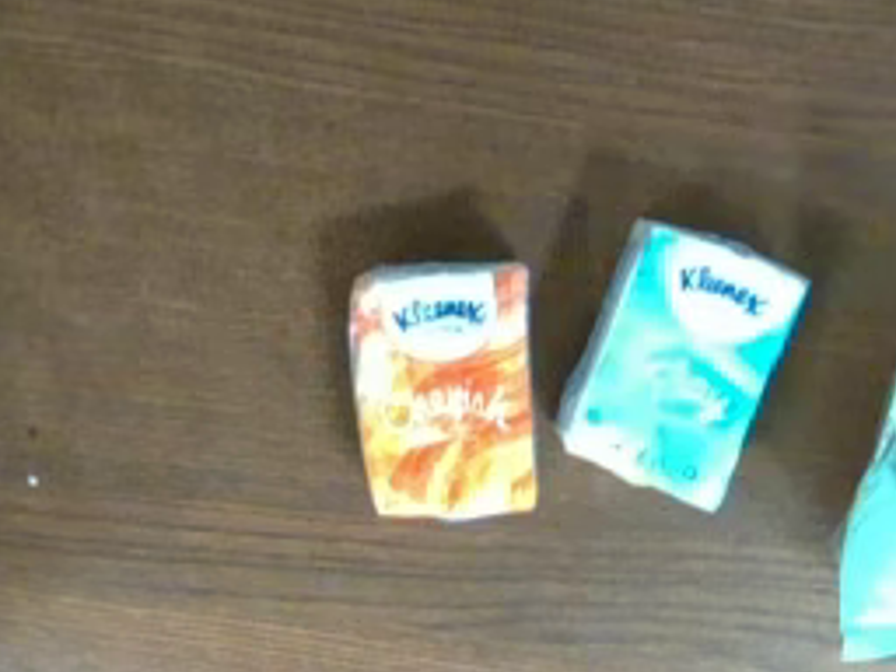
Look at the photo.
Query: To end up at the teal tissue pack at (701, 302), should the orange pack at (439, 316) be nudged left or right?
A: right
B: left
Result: A
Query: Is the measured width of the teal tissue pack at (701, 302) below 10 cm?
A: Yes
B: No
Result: A
